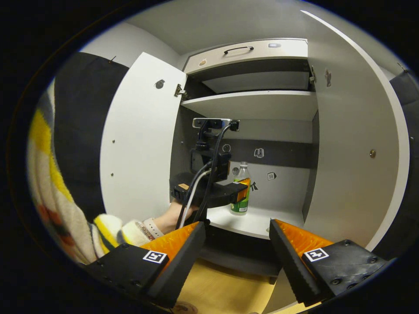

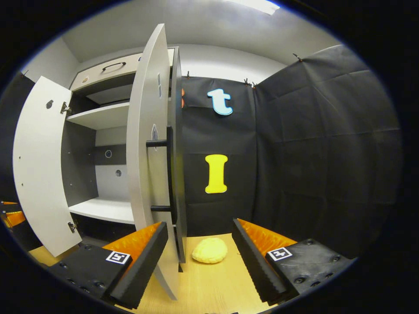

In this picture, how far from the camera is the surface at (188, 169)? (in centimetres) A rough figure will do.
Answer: around 94 cm
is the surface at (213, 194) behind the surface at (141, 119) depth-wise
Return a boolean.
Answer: true
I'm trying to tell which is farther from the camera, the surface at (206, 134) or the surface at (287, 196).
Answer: the surface at (206, 134)
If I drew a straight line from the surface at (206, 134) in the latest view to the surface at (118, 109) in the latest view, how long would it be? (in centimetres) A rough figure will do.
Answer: around 65 cm
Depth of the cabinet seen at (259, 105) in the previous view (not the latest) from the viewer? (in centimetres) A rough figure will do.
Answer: around 44 cm
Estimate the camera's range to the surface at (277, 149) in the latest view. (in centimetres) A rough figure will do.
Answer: around 85 cm
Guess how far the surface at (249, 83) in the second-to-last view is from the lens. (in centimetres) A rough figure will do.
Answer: around 55 cm
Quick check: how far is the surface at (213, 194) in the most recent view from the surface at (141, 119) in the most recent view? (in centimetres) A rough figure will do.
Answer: around 90 cm
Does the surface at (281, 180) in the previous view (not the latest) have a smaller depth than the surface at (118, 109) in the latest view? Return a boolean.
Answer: false
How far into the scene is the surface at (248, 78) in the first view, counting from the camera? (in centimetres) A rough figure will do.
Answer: around 50 cm
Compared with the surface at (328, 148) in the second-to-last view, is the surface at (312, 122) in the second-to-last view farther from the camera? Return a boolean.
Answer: true
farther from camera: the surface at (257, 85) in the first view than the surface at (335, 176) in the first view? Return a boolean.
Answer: true
